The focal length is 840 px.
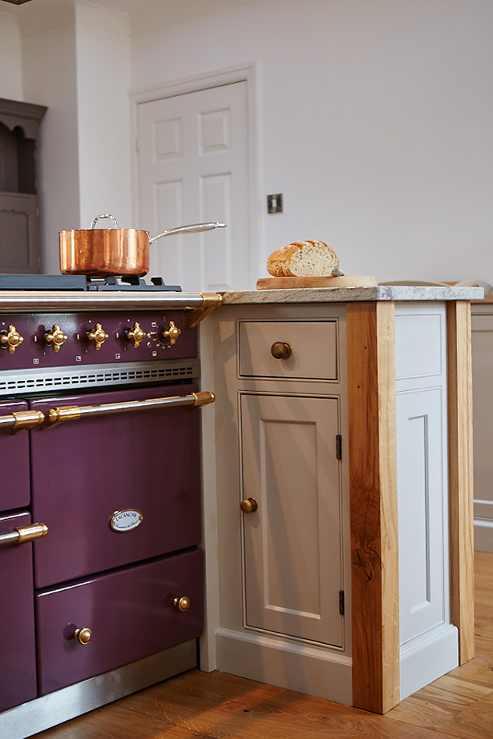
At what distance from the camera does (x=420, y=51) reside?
3730 mm

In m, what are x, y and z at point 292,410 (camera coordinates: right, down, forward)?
(0.10, 0.09, 1.90)

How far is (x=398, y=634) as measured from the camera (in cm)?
181

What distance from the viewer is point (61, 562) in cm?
170

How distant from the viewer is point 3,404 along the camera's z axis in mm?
1589

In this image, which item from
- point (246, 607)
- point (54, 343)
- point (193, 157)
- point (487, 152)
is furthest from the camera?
point (193, 157)

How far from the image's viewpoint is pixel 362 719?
1750mm

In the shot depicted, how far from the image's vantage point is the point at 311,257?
2044mm

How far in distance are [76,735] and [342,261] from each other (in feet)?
9.09

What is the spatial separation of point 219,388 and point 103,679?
703mm

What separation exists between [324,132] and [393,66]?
1.47 ft

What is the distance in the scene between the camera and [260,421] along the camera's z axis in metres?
1.96

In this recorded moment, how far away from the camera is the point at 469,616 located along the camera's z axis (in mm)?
2066

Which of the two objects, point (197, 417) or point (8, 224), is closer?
point (197, 417)

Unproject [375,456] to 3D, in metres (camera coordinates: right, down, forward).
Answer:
(0.27, 0.18, 1.76)

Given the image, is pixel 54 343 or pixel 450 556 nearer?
pixel 54 343

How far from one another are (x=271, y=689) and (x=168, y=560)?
0.37 metres

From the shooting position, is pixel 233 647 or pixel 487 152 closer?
pixel 233 647

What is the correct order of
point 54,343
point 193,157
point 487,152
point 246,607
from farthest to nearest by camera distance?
point 193,157
point 487,152
point 246,607
point 54,343

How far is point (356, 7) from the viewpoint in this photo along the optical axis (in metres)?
3.93

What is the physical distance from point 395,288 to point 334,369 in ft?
0.71

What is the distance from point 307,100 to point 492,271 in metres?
1.33

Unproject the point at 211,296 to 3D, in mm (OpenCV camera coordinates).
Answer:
(-80, -167, 1928)
